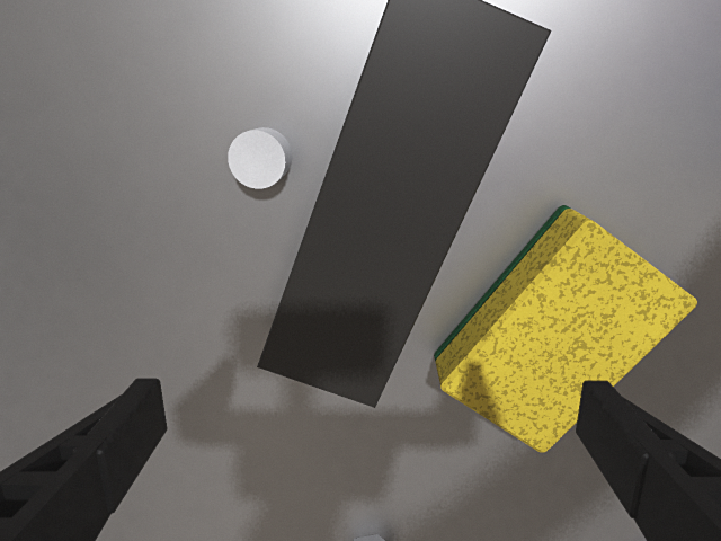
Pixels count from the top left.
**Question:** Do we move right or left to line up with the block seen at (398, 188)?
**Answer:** Right

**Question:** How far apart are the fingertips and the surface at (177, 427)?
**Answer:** 19.0 cm

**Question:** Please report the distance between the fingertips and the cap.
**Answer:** 12.3 cm

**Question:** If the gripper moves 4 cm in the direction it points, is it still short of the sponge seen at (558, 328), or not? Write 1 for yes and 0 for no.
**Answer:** 1

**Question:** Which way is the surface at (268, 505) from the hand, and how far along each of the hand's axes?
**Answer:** 5.9 cm to the left, then 15.1 cm down, then 12.6 cm forward

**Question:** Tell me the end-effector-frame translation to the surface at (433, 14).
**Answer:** 2.2 cm to the right, then 10.2 cm up, then 8.5 cm forward

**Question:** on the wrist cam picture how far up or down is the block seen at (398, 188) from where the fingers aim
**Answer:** 4.1 cm up

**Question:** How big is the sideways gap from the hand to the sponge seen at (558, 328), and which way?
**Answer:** 8.1 cm to the right

